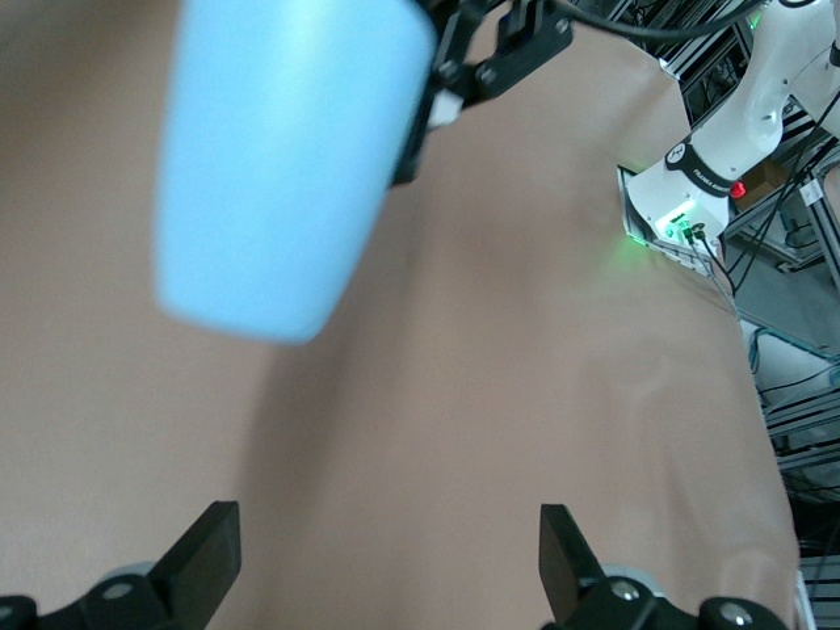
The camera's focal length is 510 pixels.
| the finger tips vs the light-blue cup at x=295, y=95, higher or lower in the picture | lower |
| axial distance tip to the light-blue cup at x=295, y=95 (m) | 0.07 |
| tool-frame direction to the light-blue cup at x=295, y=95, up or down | up |
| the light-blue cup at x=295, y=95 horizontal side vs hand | left |
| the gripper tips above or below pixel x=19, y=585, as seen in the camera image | above |
